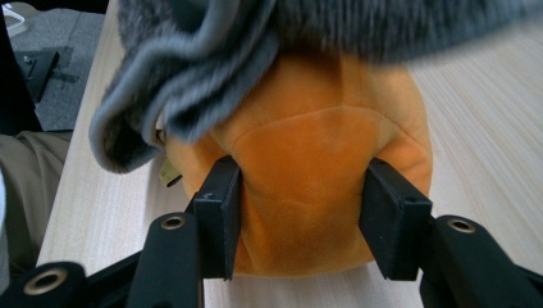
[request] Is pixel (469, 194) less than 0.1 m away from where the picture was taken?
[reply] nope
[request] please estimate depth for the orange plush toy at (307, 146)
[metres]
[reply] 0.080 m
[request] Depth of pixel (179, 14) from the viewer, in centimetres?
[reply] 7.5 cm
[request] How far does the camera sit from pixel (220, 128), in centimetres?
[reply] 8.2 cm
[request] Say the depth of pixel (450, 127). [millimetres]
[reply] 231 mm
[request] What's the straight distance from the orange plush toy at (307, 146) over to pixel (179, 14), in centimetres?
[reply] 5.0 cm
